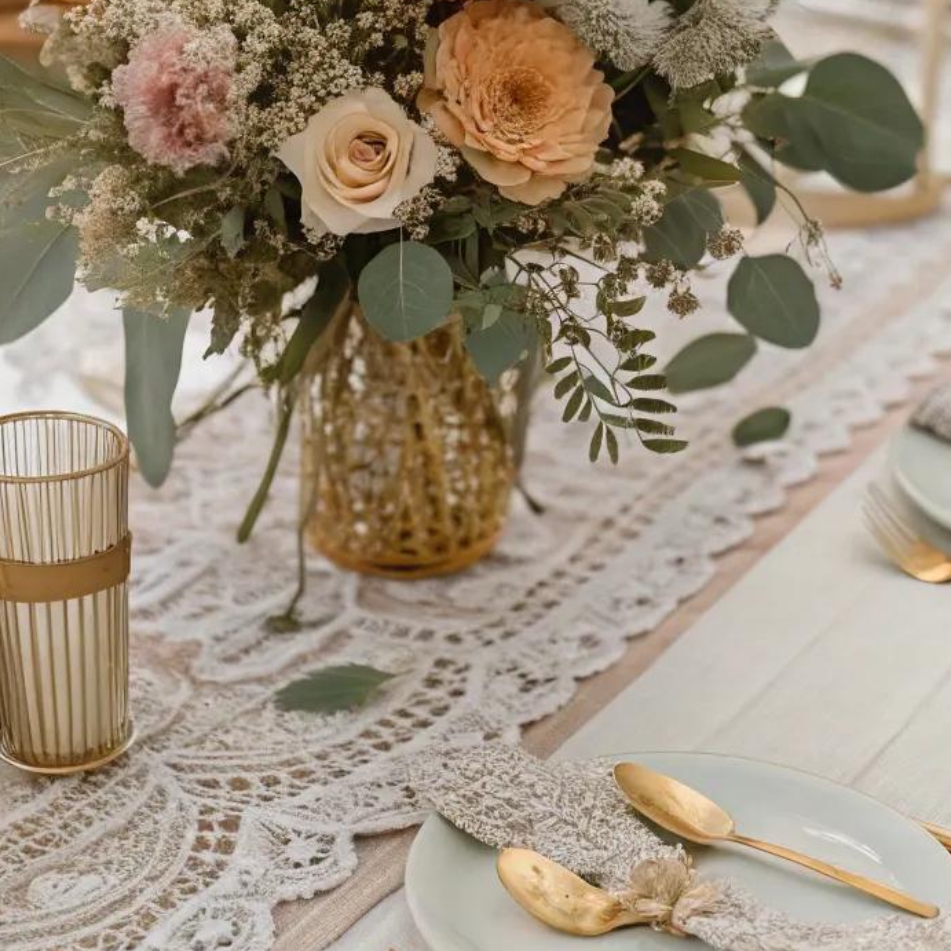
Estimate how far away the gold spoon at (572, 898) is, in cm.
75.6
